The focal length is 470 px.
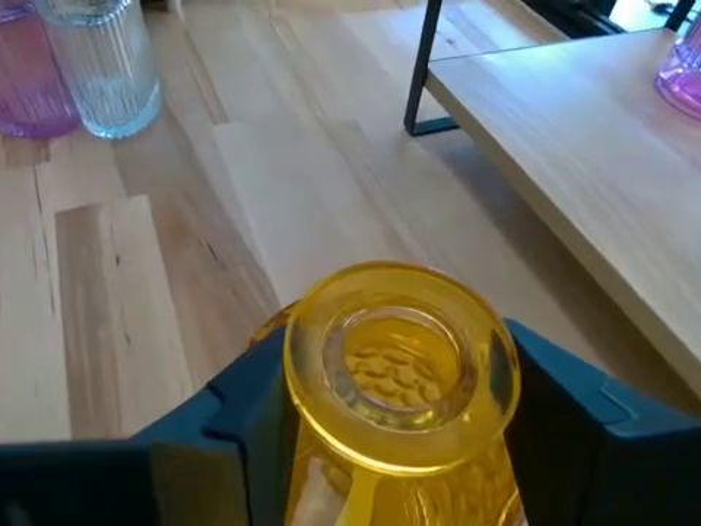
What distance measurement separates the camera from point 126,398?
0.18 meters

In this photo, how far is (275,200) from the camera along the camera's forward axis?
9.92 inches

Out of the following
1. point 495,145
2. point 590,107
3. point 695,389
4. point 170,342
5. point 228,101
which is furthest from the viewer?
point 228,101

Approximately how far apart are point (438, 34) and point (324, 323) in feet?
1.20

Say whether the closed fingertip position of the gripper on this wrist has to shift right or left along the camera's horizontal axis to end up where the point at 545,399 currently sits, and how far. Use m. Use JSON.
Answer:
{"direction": "right", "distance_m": 0.021}

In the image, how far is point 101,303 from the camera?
20.4cm

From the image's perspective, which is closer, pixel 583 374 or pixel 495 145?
pixel 583 374

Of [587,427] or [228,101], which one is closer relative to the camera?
[587,427]

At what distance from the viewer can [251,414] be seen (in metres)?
0.07

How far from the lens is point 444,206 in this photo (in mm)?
262

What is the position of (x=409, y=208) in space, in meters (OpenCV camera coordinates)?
(0.032, -0.030, 0.259)

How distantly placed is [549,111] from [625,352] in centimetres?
12.7

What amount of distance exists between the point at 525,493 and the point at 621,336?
0.545ft

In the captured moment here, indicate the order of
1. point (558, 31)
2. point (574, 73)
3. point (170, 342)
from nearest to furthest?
point (170, 342), point (574, 73), point (558, 31)

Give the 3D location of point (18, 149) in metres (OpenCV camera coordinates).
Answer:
(-0.183, -0.062, 0.258)

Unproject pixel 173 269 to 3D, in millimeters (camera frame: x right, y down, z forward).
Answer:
(-82, 3, 219)

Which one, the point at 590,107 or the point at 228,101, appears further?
the point at 228,101

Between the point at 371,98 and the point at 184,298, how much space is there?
191 millimetres

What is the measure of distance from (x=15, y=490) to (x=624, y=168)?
25.4 cm

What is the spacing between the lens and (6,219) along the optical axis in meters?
0.23

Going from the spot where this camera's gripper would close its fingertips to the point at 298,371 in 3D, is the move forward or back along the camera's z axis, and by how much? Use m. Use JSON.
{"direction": "back", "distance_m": 0.023}

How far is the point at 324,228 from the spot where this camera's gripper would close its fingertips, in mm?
141

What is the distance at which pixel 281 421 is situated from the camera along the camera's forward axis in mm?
79

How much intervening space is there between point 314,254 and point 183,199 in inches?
3.04

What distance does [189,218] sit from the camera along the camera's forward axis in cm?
23.9

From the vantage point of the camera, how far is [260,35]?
0.36m

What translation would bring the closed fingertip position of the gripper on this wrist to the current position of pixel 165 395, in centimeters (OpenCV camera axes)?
(-8.1, 3.2, 7.2)
